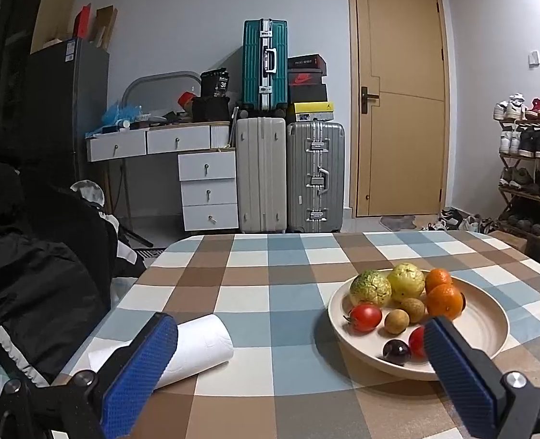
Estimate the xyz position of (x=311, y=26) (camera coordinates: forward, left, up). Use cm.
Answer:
(190.4, -27.8, 148.4)

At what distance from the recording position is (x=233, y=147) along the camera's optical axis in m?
1.700

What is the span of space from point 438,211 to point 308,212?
141.5cm

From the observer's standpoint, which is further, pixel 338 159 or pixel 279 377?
pixel 338 159

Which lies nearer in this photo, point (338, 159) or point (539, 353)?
point (539, 353)

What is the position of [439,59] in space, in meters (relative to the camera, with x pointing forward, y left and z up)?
(1.980, -1.426, 1.411)

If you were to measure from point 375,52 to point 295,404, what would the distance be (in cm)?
244.2

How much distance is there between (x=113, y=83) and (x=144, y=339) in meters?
2.478

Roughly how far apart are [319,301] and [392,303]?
87 mm

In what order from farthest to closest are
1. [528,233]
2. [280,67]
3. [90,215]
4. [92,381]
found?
[280,67], [528,233], [90,215], [92,381]

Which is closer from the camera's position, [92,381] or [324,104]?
[92,381]

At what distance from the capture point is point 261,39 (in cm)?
154.2

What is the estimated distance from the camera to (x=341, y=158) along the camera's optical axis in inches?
67.17

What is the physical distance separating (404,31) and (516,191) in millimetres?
1597

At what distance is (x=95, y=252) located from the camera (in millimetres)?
568

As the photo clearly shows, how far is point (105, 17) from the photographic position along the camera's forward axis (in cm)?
173.3

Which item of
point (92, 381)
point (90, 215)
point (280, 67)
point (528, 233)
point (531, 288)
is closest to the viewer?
point (92, 381)

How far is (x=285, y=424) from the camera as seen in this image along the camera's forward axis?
0.566 feet

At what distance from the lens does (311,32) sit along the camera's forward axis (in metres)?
1.919

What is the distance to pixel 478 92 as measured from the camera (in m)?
1.755

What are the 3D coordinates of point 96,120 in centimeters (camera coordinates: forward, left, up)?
(181.0, 127.9, 72.1)

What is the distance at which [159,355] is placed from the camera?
9.4 cm

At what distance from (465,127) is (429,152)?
0.401m
